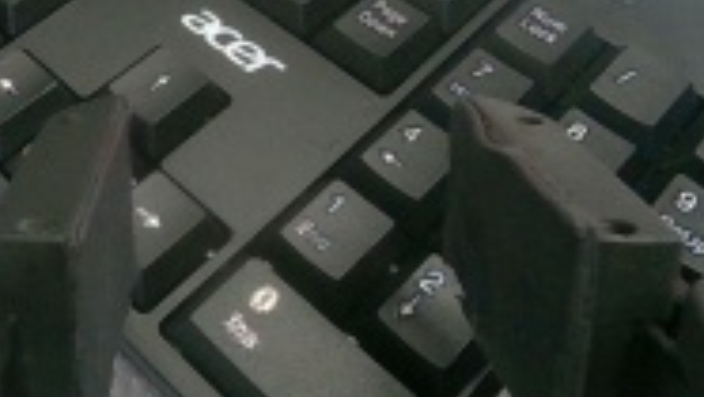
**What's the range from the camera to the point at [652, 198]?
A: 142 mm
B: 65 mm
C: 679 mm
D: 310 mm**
A

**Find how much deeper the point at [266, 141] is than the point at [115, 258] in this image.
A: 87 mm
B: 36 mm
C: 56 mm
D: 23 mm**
C

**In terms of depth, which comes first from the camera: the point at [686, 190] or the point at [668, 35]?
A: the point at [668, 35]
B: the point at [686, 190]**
B

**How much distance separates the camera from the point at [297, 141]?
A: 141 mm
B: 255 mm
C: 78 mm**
A

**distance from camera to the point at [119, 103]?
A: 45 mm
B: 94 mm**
B

